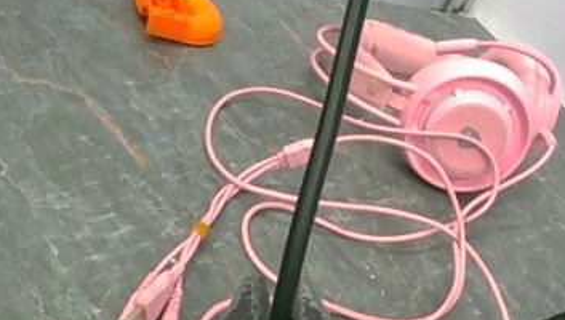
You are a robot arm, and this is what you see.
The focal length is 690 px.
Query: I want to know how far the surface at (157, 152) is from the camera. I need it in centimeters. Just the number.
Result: 46
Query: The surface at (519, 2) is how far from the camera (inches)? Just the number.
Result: 35
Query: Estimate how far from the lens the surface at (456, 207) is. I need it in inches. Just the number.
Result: 20
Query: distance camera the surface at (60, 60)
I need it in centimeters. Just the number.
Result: 50
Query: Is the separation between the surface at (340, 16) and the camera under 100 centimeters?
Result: yep
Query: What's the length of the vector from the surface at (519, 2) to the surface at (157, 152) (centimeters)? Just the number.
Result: 61
